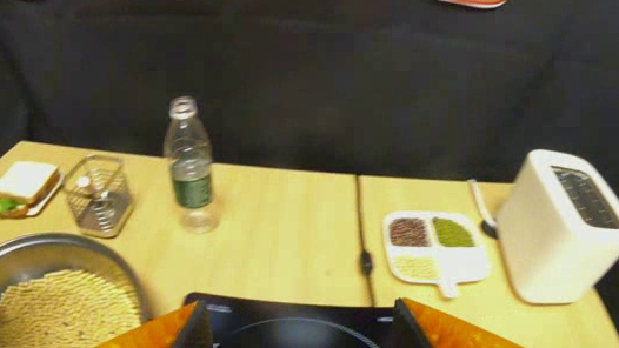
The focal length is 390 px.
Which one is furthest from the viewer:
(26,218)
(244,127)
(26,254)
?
(244,127)

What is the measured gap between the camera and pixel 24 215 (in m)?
0.527

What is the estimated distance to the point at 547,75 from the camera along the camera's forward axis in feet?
1.925

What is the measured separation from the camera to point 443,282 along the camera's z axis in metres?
0.503

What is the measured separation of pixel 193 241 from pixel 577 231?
541mm

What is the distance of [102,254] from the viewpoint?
400 mm

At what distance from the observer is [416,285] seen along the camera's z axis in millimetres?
515

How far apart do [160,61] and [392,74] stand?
0.425 metres

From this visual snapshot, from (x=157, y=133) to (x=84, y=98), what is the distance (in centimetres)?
19.2

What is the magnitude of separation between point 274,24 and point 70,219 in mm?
510

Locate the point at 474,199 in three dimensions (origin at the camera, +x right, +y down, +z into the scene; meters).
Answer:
(0.326, 0.061, 0.693)

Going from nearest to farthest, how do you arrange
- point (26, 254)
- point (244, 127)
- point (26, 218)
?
point (26, 254), point (26, 218), point (244, 127)

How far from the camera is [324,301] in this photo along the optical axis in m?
0.491

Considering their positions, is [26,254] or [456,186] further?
[456,186]

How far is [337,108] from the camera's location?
680 millimetres

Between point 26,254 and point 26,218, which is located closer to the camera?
point 26,254

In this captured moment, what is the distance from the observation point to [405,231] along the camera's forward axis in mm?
601

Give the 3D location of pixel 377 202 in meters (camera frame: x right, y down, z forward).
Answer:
(0.124, 0.061, 0.684)

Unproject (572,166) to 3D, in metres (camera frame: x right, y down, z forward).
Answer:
(0.404, -0.004, 0.478)

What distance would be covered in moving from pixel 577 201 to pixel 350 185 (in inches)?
16.51

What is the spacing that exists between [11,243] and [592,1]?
1.030m

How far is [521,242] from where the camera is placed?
490mm

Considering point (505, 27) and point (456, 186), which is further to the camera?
point (456, 186)
